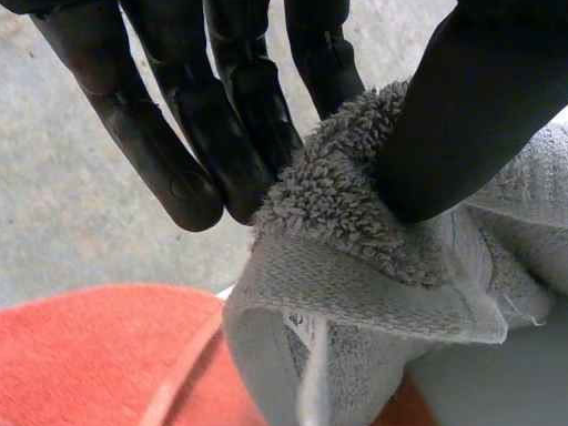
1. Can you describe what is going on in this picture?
A black robotic hand is pinching a folded grey cloth between its thumb and fingers. An orange cloth lies at the lower left, and a pale, mottled surface fills the background.
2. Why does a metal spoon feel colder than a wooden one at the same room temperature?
Metal conducts heat away from your skin faster than wood does.
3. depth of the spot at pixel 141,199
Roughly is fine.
584 millimeters
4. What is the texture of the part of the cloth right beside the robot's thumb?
It is fluffy, with a looped pile like a terry towel.
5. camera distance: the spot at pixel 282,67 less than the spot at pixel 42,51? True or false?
false
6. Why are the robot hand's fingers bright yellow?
They aren't yellow; they're black.
